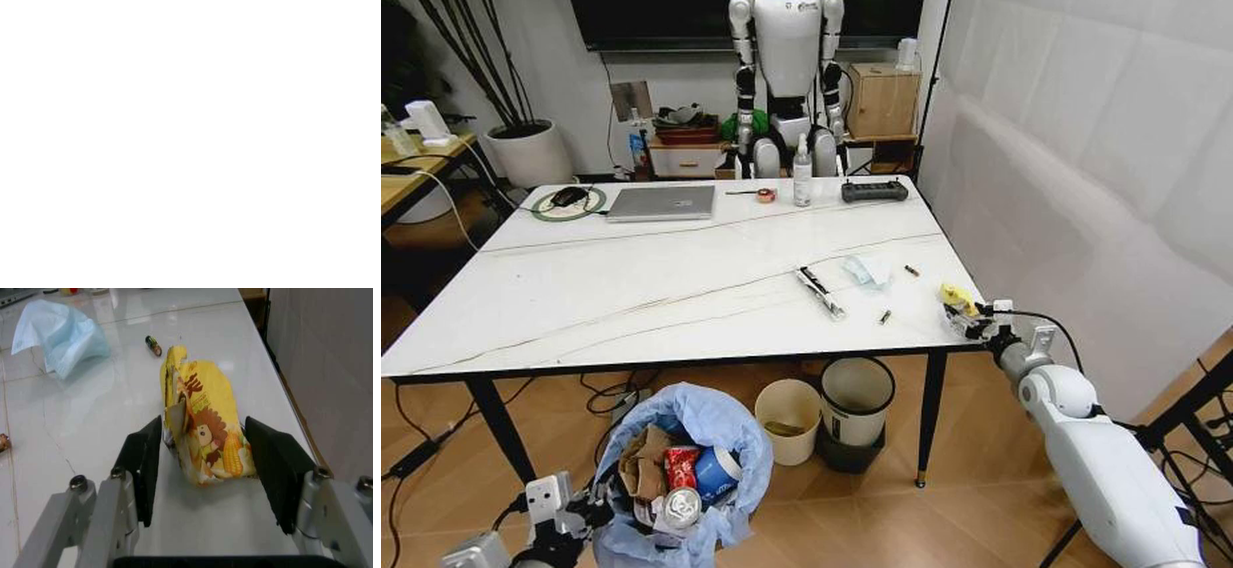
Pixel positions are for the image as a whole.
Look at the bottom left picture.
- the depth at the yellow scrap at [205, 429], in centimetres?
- Around 10.8 cm
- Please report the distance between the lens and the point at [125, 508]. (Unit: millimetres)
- Around 75 mm
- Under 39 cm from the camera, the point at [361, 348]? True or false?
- False
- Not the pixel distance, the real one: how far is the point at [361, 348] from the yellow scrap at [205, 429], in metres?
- Around 0.953 m
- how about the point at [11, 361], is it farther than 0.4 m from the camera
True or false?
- False
